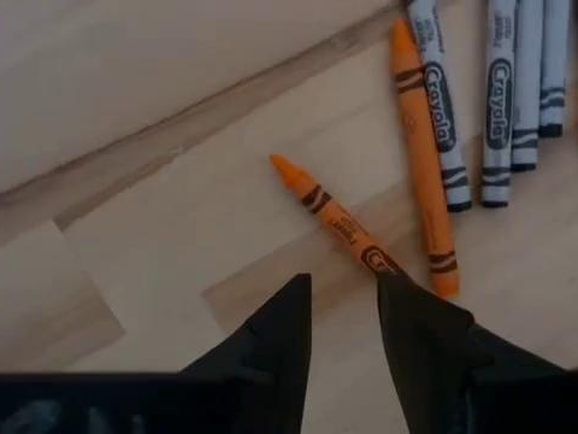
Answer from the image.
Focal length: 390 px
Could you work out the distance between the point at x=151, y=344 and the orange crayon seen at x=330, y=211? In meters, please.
~0.080 m
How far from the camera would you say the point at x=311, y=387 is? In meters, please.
~0.144 m
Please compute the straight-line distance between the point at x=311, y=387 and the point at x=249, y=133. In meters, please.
~0.095 m
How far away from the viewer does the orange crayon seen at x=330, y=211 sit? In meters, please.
~0.132 m
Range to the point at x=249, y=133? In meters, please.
~0.134 m
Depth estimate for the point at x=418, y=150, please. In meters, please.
~0.128 m
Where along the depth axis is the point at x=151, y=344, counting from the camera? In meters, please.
~0.142 m
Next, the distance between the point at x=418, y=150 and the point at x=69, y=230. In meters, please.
~0.122 m
